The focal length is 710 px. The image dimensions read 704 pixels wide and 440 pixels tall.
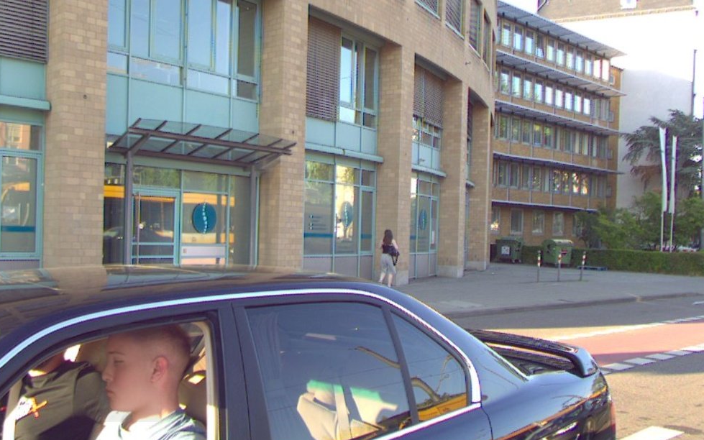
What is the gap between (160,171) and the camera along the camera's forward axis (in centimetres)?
1570

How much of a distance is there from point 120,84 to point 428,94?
1287 centimetres

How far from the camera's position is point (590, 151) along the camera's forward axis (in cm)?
5958

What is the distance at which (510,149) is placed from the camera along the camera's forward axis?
5087cm

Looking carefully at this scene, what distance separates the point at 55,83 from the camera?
40.9ft

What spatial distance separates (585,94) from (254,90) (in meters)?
46.7

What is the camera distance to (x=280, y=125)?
16.6 m

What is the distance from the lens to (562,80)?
56.3 m

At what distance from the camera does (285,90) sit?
16.6 meters

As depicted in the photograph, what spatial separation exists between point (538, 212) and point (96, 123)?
4718 centimetres

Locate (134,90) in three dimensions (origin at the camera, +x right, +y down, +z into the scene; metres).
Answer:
(-4.46, -2.56, 14.21)

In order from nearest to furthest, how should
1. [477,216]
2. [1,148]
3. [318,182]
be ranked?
[1,148]
[318,182]
[477,216]

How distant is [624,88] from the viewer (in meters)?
60.4

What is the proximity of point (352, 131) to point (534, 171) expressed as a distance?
35430mm

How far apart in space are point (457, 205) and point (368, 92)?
612 cm

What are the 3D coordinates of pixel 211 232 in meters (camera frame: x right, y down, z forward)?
(-3.17, 0.26, 15.83)

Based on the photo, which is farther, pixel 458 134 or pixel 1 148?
pixel 458 134

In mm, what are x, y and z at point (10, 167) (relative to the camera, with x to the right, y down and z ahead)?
(-6205, -924, 12332)

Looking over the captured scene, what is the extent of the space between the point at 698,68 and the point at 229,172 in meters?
58.1

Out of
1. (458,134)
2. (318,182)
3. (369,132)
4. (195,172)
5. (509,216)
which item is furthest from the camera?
(509,216)

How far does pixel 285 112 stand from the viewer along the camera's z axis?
16.6 meters

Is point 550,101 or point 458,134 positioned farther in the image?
point 550,101

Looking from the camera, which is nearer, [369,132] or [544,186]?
[369,132]
